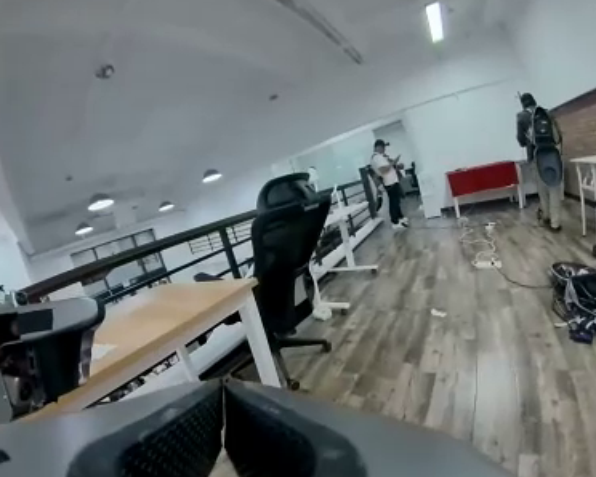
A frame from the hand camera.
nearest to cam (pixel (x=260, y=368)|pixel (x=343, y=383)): Pixel (x=260, y=368)
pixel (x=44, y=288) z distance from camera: 77.0 cm
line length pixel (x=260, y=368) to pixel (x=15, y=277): 547.6 cm
